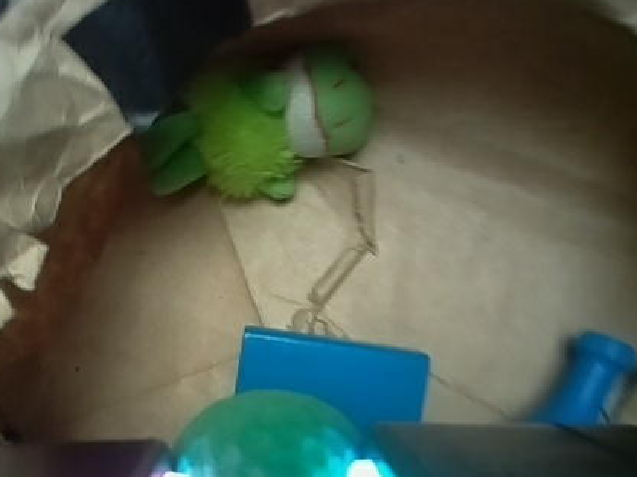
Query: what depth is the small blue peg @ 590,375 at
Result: approx. 6.4 inches
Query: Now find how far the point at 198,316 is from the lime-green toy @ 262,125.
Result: approx. 2.9 inches
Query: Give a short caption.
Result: Assorted toys in a cardboard box
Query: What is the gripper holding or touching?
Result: A rounded, shiny green object
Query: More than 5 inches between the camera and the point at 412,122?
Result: yes
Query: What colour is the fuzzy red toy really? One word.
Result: Green
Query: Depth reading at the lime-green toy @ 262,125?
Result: approx. 6.4 inches
